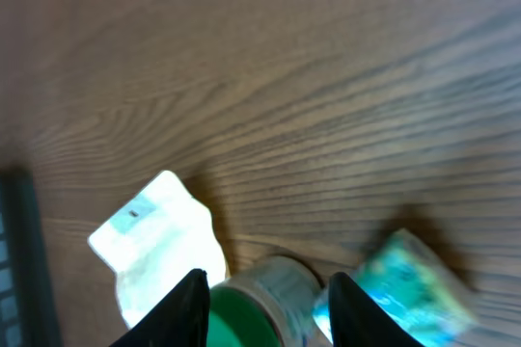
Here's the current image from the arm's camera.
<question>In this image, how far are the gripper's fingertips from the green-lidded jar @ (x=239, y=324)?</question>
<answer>2.7 in</answer>
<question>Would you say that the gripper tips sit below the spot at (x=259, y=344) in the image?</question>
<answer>no</answer>
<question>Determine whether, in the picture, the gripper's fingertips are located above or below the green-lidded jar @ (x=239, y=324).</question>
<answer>above</answer>
